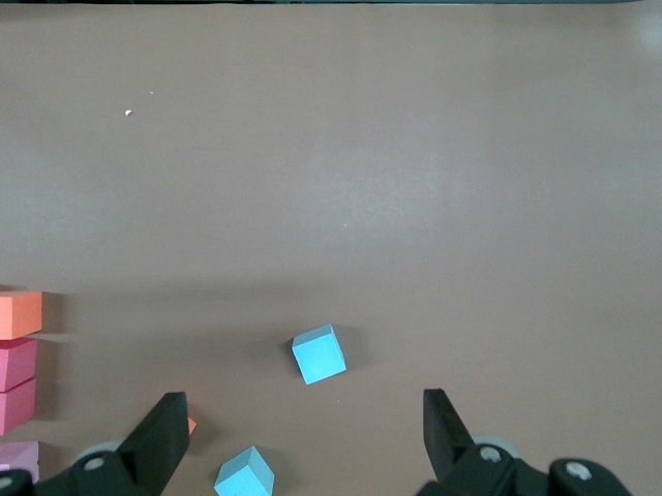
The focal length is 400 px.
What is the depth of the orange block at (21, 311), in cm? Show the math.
Actual size ≈ 6.2 cm
Edge pixels: (21, 291), (21, 336)
Size in pixels = 336 − 291 = 45 px
Depth = focal length × actual size ÷ size in pixels = 400 × 6.2 ÷ 45 = 55.1 cm
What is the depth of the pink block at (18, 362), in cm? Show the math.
Actual size ≈ 6.5 cm
Edge pixels: (18, 338), (18, 383)
Size in pixels = 383 − 338 = 45 px
Depth = focal length × actual size ÷ size in pixels = 400 × 6.5 ÷ 45 = 57.8 cm
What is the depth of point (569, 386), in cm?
64.3
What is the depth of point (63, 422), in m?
0.61
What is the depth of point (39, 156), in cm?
59.5
